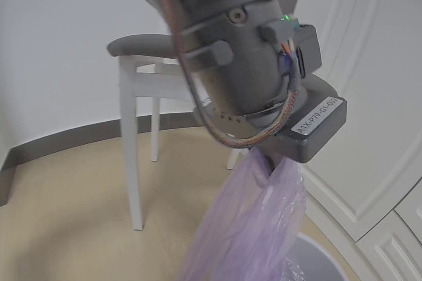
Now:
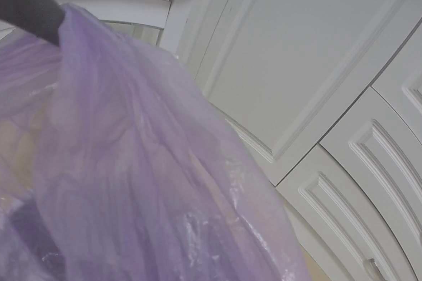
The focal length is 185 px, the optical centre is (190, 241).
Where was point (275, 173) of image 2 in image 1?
[356, 231]
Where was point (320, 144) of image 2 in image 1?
[394, 210]
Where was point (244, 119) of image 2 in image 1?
[334, 183]
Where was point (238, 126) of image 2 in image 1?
[329, 188]
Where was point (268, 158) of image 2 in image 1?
[352, 218]
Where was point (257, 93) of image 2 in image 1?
[347, 164]
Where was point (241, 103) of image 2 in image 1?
[333, 170]
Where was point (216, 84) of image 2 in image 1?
hidden
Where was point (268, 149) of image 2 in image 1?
[352, 210]
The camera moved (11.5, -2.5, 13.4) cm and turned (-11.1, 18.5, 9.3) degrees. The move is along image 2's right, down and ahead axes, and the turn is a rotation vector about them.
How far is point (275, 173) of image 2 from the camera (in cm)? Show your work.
In image 1: (356, 231)
Lens distortion: too large to triangulate
Depth ≈ 48.4 cm
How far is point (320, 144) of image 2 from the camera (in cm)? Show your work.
In image 1: (394, 210)
Lens distortion: too large to triangulate
Depth ≈ 35.7 cm
